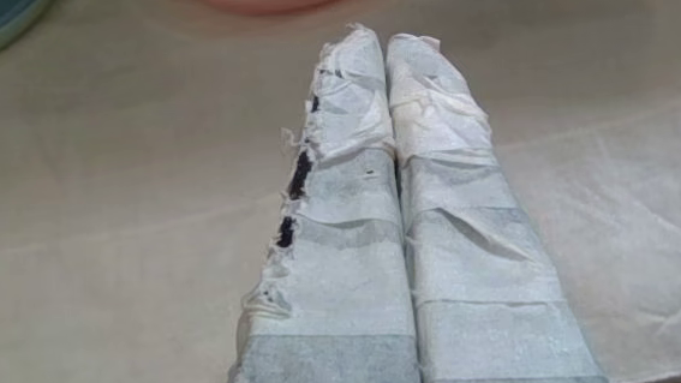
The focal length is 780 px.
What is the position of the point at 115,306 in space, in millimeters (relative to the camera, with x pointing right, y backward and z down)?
(-135, -472, 68)

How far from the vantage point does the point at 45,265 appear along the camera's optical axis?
1.560ft

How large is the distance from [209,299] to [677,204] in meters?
0.279

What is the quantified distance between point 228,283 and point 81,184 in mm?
112

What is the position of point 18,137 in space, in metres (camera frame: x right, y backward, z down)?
(-0.208, -0.495, -0.035)

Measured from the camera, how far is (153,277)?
1.542 feet

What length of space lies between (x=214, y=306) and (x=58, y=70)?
195 mm

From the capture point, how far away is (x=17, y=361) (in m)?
0.480

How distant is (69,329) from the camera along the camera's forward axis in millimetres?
475

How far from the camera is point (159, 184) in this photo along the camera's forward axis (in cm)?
47.5

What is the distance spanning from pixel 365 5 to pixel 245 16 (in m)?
0.078

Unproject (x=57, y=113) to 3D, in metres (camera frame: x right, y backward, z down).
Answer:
(-0.184, -0.497, -0.051)

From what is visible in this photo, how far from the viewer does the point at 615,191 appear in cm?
45.8

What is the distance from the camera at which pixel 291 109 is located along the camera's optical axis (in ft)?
1.542

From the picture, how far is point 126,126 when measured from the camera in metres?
0.486

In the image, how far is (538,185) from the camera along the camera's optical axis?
1.505ft
